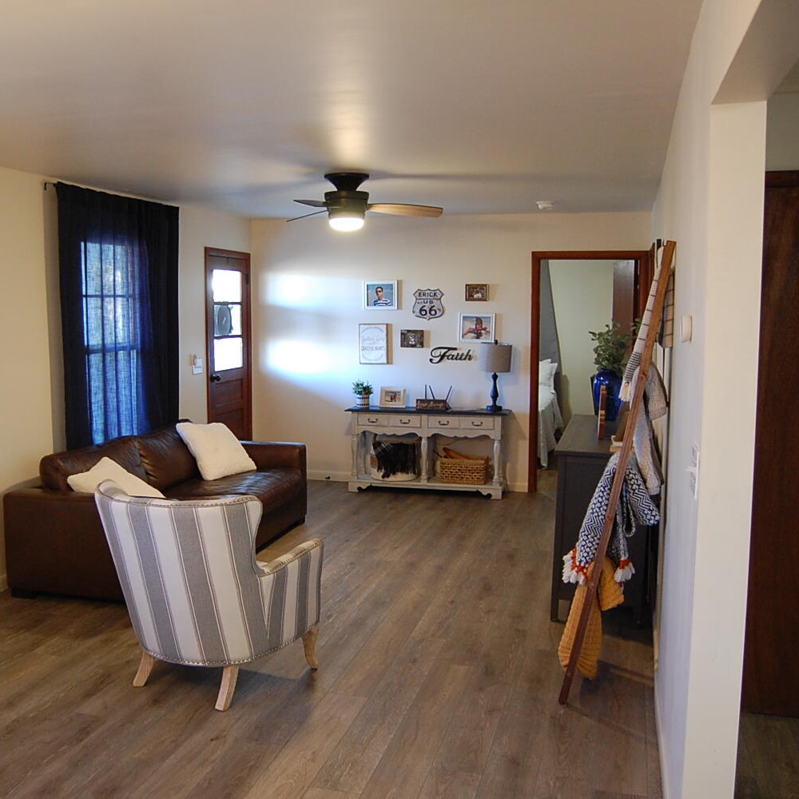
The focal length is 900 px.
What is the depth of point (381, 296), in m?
8.156
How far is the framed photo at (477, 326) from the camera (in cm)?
791.8
